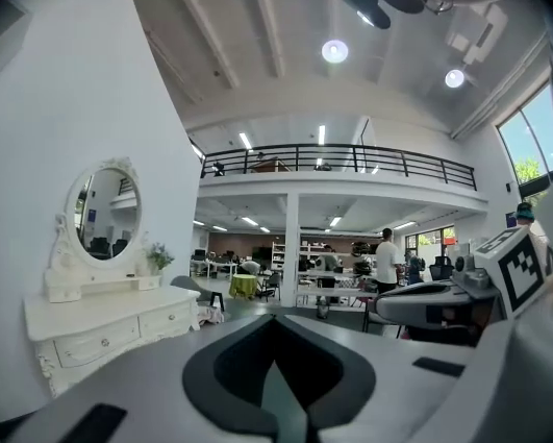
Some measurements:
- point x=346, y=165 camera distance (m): 3.26
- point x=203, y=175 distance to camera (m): 3.82
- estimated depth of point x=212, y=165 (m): 3.90
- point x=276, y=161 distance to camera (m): 3.60
